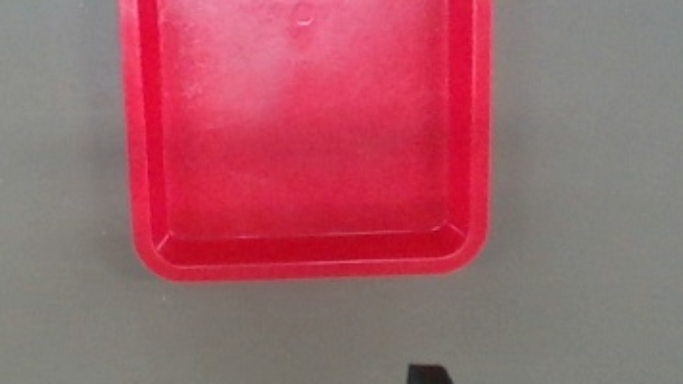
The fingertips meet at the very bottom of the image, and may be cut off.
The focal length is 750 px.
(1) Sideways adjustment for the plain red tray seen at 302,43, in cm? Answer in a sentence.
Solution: The side-to-side move that centers the gripper on the plain red tray seen at 302,43 is 5.8 centimetres right.
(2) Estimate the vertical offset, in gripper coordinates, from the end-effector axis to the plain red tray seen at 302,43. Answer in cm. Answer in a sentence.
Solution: The gripper's vertical error to the plain red tray seen at 302,43, expressed in its own frame, is 6.2 centimetres up.
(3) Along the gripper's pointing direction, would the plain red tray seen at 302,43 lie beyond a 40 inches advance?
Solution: no
